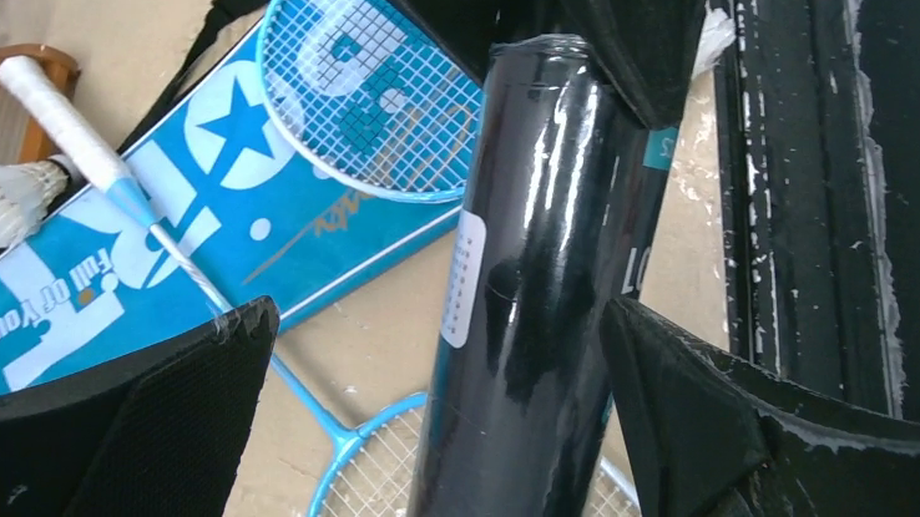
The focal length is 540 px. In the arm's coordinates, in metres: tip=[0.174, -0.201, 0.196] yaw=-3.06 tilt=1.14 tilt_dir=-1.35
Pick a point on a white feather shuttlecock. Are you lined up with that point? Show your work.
White feather shuttlecock: at (717, 30)
Where the gripper would land, going straight down: (467, 320)
Offset right in the image ~ 0.105 m
Offset up in the image ~ 0.165 m
Image right, in the arm's axes = (cos(yaw), sin(yaw)) = (cos(-3.06), sin(-3.06)) = (-0.997, -0.082)
Image up, in the arm's axes = (-sin(yaw), cos(yaw)) = (0.082, -0.997)
Move = offset right * image right + offset up * image up = 0.105 * (-0.997, -0.082) + 0.165 * (0.082, -0.997) = (-0.091, -0.173) m
Goal = tip + move = (0.174, -0.201) + (-0.091, -0.173) = (0.083, -0.374) m
Distance to move = sqrt((-0.091)**2 + (-0.173)**2) = 0.195 m
Lined up (within 0.02 m)? 0.195 >= 0.02, so no
